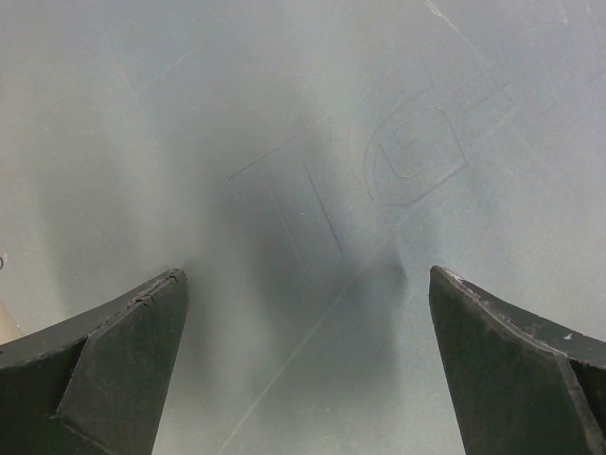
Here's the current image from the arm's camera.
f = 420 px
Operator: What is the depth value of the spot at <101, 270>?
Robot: About 149mm.
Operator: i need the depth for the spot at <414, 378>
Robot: About 163mm.
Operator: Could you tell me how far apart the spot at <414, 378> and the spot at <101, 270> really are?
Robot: About 126mm.
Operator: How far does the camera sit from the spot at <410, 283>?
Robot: About 164mm.
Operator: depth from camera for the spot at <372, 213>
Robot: About 163mm.
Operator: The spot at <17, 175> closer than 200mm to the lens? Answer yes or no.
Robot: Yes.
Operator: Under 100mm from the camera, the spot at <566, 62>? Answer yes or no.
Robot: No.
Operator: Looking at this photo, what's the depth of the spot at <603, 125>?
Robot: About 178mm.
